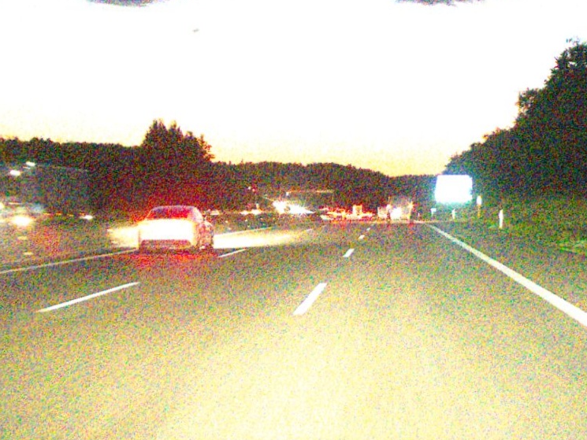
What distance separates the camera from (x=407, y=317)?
17.0 metres

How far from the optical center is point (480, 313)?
17.5m

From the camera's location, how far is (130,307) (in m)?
18.4

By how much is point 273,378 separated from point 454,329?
15.4ft

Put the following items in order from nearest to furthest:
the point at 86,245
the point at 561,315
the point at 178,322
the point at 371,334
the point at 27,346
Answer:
the point at 27,346 < the point at 371,334 < the point at 178,322 < the point at 561,315 < the point at 86,245

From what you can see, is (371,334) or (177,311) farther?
(177,311)

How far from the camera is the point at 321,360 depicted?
40.2ft

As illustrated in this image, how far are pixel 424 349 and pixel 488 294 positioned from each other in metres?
7.92

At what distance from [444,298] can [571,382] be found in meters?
9.26

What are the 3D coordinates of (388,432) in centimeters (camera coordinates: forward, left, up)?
(860, -64, -137)

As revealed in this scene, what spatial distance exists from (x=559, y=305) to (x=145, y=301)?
6296mm

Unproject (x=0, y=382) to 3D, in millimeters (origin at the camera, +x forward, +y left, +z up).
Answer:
(10901, 2418, -1291)

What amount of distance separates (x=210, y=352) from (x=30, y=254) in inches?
861

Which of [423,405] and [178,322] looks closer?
[423,405]

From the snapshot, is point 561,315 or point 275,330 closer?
point 275,330

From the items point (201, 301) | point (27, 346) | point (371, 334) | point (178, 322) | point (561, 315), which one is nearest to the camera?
point (27, 346)

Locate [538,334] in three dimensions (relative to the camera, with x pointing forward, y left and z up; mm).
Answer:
(14749, -2872, -1289)

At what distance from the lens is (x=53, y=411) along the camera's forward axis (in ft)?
31.3

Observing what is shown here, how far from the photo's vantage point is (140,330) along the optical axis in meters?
15.2

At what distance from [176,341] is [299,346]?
1391 mm

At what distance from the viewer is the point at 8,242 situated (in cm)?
3306

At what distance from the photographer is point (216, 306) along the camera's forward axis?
61.5 feet

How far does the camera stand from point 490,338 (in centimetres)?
1437
